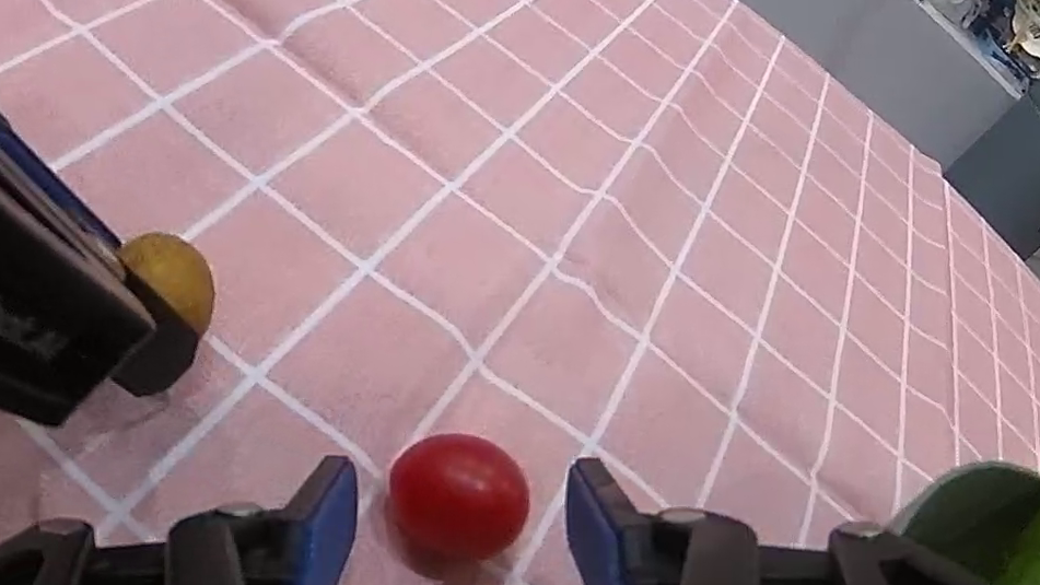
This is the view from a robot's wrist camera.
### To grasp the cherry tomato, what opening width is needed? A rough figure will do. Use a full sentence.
Edge to edge, the cherry tomato spans 3 cm.

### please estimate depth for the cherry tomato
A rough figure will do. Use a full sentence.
The depth at the cherry tomato is 17 cm.

